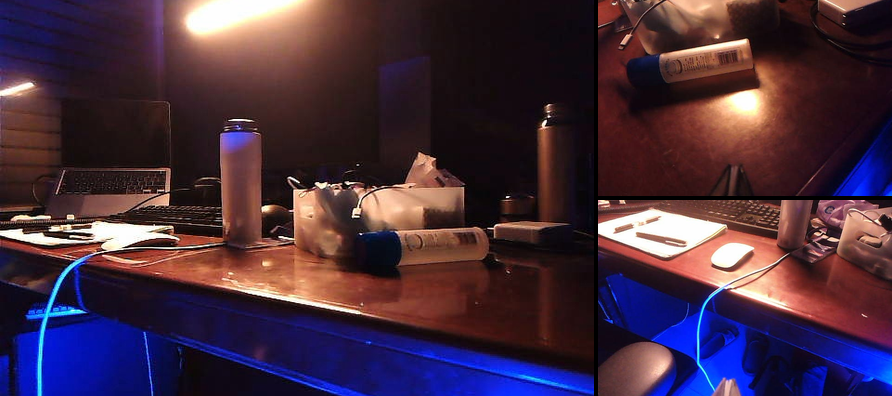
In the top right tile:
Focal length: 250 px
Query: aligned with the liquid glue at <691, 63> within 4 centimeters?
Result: no
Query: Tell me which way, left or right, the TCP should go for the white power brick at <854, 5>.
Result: right
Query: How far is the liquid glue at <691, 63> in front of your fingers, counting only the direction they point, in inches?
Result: ~7.7 inches
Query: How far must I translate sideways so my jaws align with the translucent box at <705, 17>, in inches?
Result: left by 2.8 inches
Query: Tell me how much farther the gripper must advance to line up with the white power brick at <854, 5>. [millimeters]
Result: ~296 millimeters
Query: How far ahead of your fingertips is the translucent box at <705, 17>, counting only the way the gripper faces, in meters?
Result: ~0.280 meters
